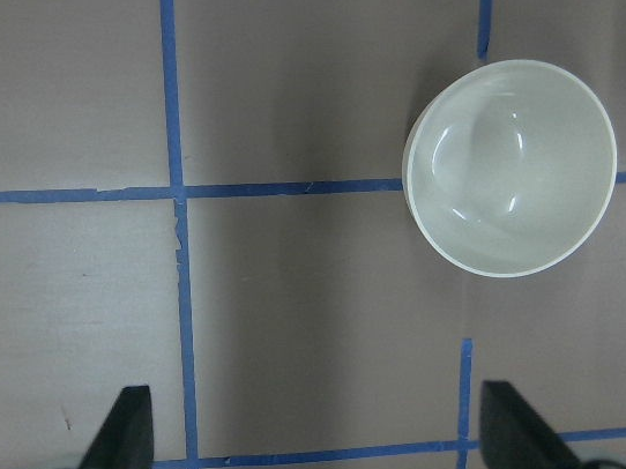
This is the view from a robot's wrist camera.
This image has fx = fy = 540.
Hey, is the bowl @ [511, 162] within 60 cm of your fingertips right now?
Yes.
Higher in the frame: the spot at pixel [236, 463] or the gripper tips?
The gripper tips.
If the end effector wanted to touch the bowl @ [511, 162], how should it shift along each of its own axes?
Right 18.0 cm, up 5.8 cm, forward 28.4 cm.
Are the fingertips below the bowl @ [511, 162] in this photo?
Yes.
